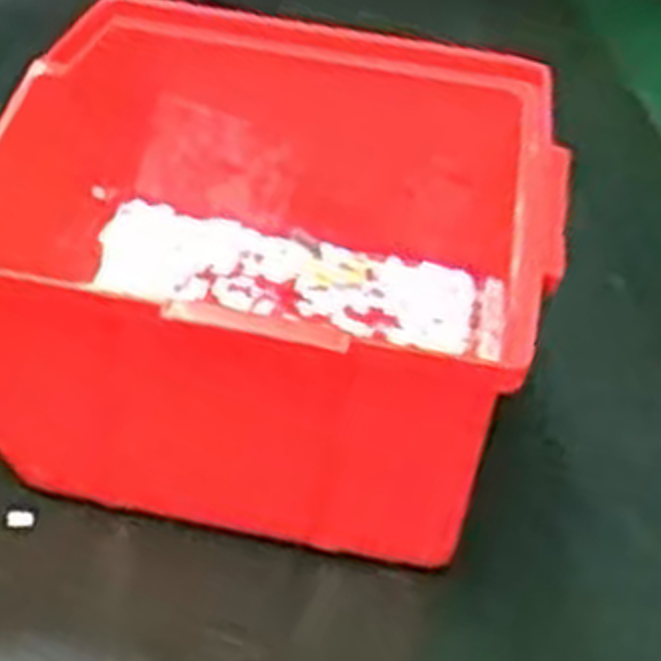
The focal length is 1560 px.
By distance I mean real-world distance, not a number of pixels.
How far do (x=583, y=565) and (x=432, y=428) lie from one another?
2.53 inches

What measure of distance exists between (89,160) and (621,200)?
152 millimetres

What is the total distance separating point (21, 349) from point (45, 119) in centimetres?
11.1

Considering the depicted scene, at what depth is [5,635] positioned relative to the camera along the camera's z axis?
0.323 metres

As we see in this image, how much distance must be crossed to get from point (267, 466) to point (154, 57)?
0.124 metres

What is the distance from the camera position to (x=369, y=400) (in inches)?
12.24

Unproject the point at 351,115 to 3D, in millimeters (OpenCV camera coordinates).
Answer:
(5, -56, 404)

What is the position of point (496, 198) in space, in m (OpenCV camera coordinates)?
(0.044, -0.035, 0.413)

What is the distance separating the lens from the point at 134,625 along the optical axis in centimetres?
32.9

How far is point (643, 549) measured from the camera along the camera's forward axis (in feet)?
1.192

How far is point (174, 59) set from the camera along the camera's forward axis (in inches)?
15.64

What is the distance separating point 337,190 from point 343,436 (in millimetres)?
116

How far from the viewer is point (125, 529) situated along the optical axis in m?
0.348

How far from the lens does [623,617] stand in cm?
34.6

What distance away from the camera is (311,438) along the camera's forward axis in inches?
12.69

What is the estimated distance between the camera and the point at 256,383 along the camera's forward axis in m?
0.313

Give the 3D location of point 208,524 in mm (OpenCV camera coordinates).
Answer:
(-27, 43, 345)
